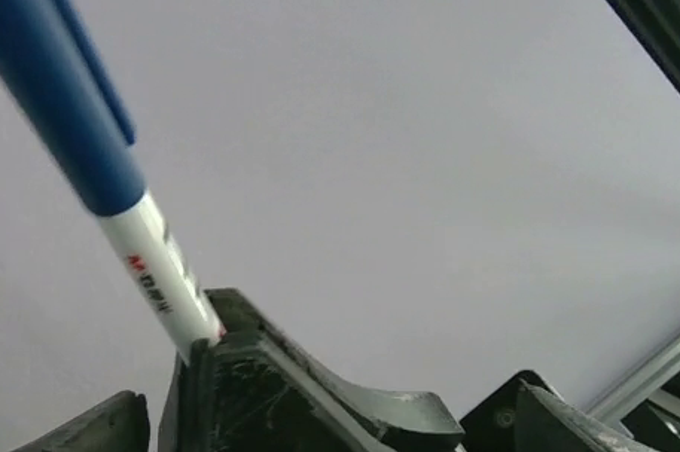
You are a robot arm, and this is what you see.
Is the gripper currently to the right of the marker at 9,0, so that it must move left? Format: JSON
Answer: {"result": true}
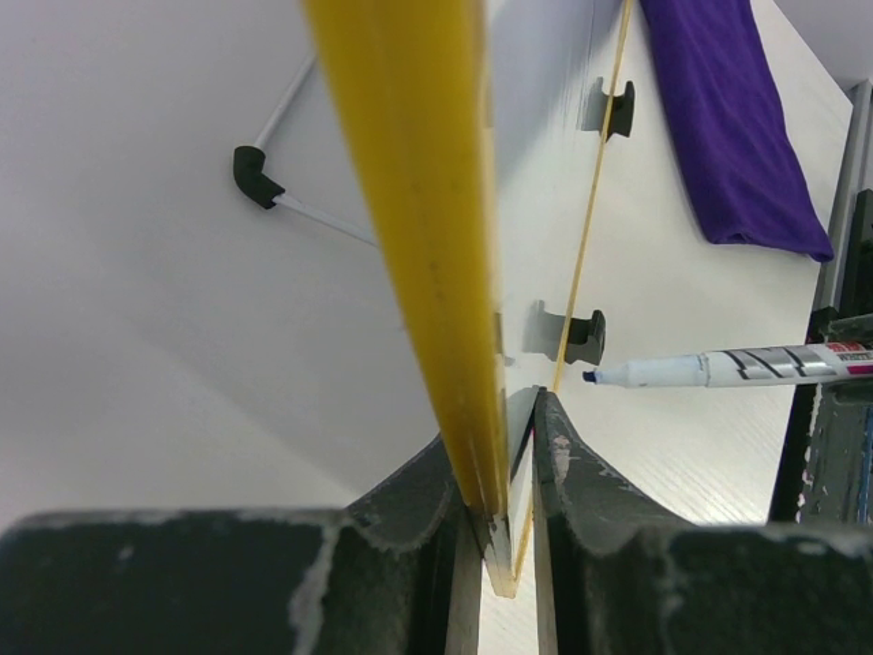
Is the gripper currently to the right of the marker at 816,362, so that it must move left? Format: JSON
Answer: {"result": false}
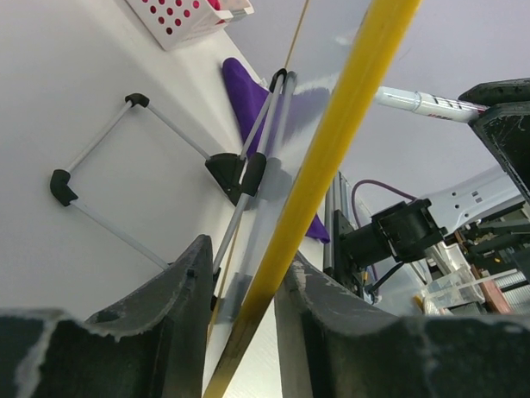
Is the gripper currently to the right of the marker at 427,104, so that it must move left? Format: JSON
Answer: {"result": false}
